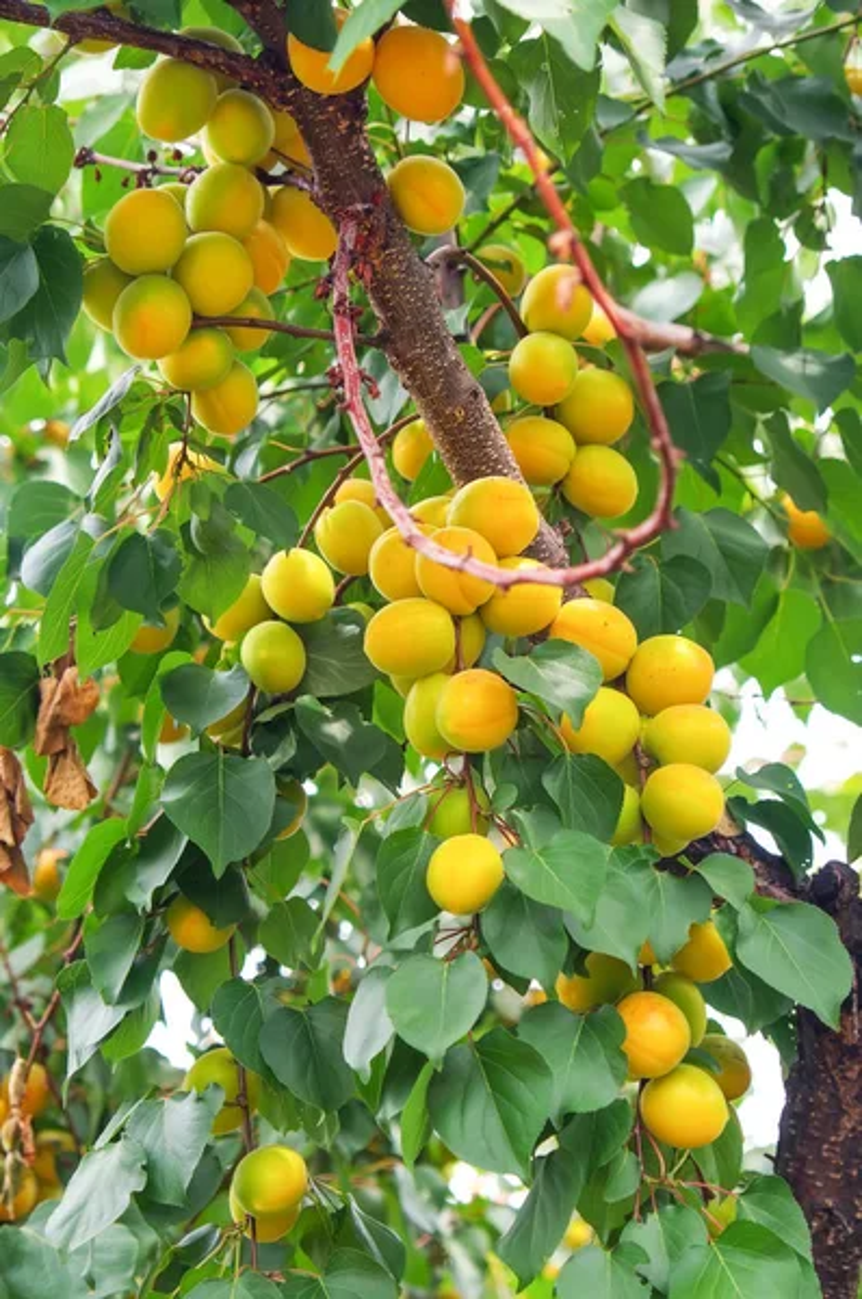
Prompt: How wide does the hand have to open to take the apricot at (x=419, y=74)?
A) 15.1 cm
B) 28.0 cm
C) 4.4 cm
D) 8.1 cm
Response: C)

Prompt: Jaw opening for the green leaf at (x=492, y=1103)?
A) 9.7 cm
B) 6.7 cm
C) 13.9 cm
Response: B)

